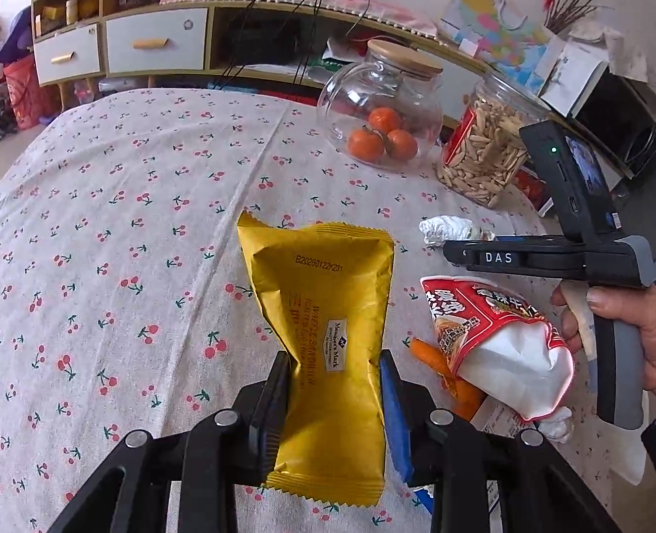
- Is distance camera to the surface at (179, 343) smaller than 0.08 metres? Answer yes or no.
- No.
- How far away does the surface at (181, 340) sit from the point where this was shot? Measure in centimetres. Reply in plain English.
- The surface at (181, 340) lies at roughly 17 centimetres from the camera.
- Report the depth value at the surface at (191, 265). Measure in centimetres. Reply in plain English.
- The camera sees the surface at (191, 265) at a depth of 20 centimetres.
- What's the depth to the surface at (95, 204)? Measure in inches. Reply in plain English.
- The surface at (95, 204) has a depth from the camera of 8 inches.
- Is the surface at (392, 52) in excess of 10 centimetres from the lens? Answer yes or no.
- Yes.
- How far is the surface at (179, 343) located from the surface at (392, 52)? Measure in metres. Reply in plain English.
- distance from the surface at (179, 343) to the surface at (392, 52) is roughly 0.31 metres
